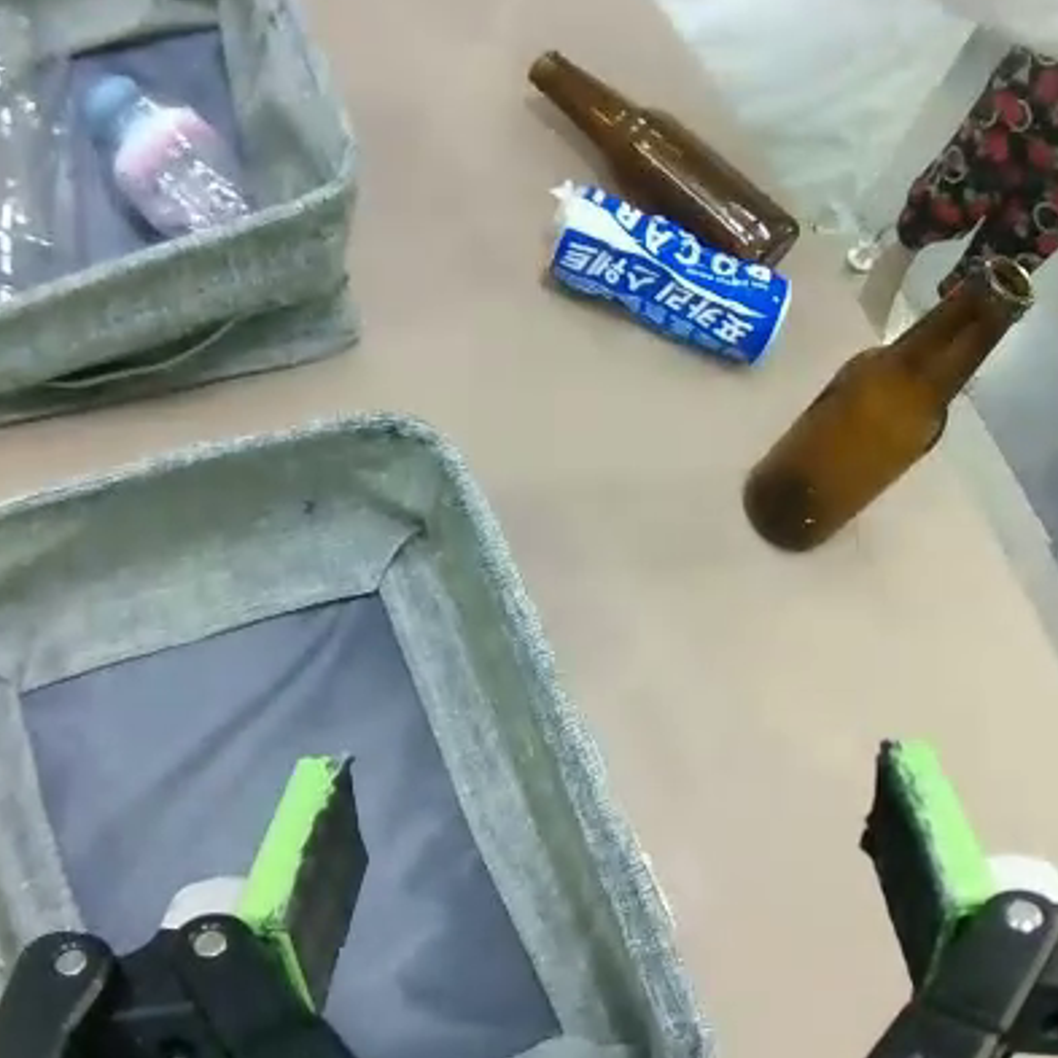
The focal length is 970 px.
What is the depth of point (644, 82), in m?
0.63
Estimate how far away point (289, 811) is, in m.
0.12
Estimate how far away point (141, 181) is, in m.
0.42
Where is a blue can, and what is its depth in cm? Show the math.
Location: (625, 257)
Opposite edges: (558, 224), (776, 330)
Size in the image = sqrt((776 - 558)^2 + (330 - 224)^2) = 242 px
True size: about 12.5 cm
Depth = focal length * true size / size in the image = 970 * 12.5 / 242 = 50.1 cm
